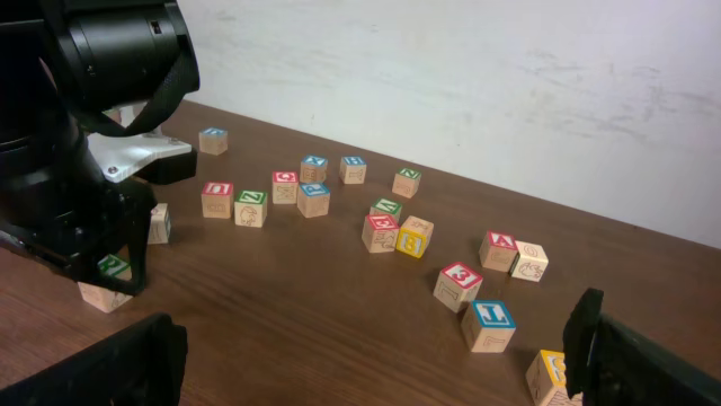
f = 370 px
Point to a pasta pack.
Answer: There isn't a pasta pack in this view.
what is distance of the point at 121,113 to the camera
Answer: The camera is 20.8 centimetres from the point at 121,113.
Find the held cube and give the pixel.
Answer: 105,297
